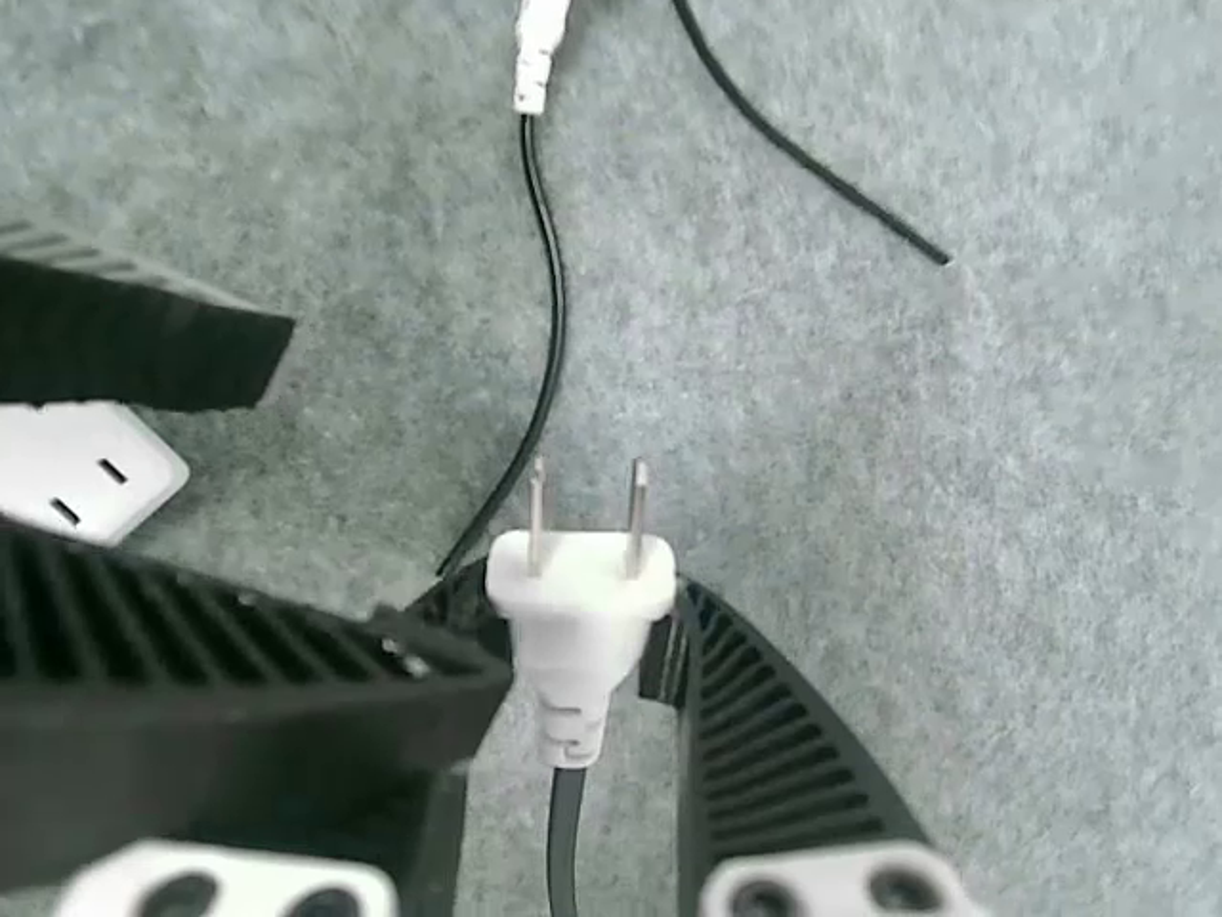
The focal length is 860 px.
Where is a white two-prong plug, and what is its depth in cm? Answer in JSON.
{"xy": [579, 597], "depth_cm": 10.8}
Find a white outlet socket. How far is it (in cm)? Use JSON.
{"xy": [79, 474], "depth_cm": 18.0}
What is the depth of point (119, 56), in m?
0.20
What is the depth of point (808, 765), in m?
0.09
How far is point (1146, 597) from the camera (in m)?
0.32
